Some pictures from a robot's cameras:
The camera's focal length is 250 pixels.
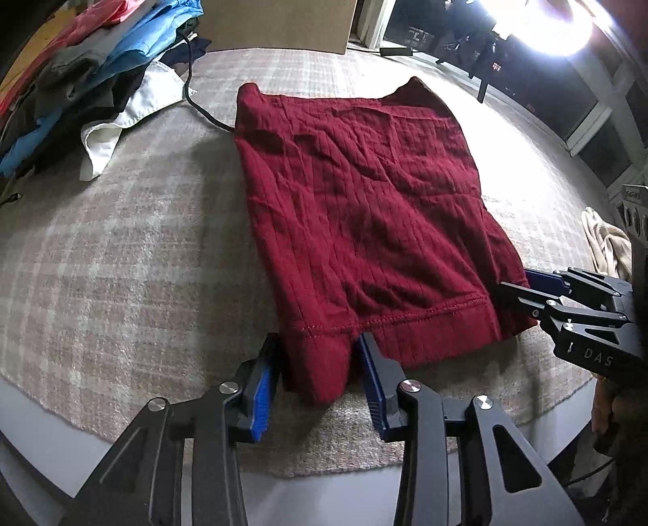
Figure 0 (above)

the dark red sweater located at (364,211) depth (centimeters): 14.8
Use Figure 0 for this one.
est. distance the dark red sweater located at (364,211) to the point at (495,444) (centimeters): 13.6
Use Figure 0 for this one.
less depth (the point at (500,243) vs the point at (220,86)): point at (500,243)
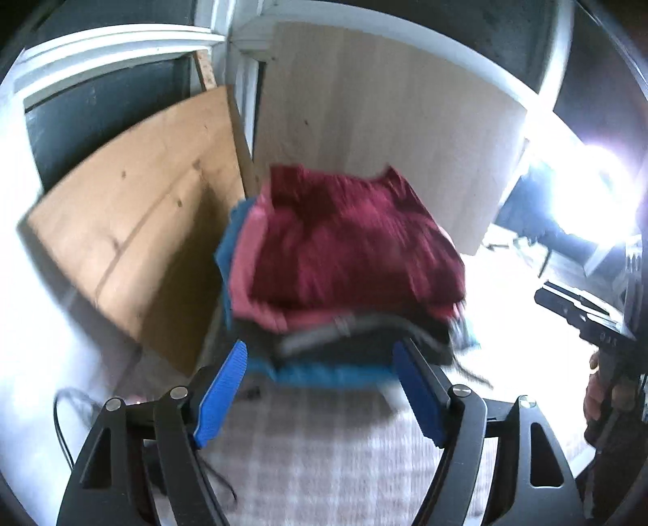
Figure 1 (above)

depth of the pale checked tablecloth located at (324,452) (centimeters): 24.8
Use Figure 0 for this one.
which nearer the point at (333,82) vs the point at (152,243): point at (152,243)
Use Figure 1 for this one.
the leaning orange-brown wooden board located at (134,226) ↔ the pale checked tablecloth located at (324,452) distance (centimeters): 33.3
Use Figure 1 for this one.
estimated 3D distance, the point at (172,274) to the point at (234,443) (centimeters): 21.7
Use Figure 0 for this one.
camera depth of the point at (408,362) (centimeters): 12.2
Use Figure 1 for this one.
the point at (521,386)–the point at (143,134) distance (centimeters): 70.9
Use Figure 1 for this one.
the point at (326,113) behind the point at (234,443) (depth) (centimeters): 14.6
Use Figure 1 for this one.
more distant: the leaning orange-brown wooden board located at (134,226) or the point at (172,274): point at (172,274)
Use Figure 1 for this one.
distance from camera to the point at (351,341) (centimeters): 22.3
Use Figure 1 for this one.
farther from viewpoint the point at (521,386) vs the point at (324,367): point at (521,386)
